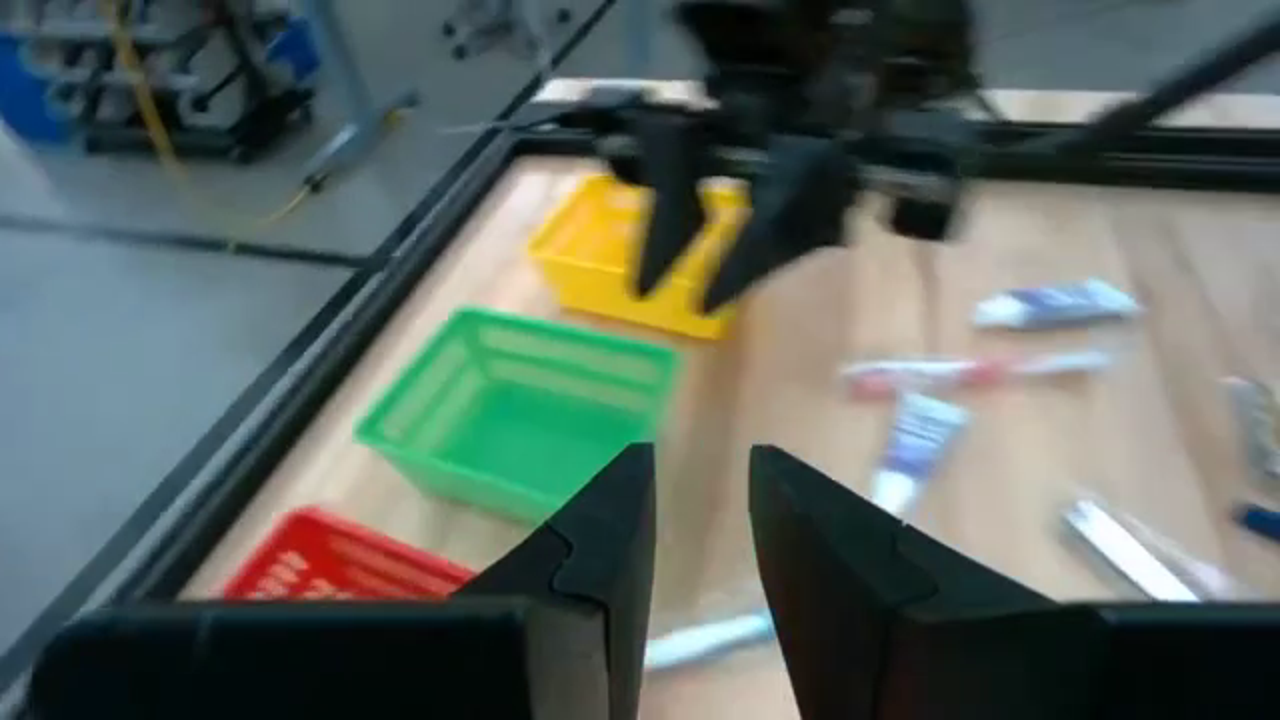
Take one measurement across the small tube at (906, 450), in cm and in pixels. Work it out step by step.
Real size ~ 2.8 cm
Opposite edges: (889, 442), (937, 466)
Size in pixels = sqrt((937 - 889)**2 + (466 - 442)**2) = 54 px
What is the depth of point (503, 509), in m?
0.343
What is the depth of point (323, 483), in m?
0.391
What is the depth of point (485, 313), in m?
0.401
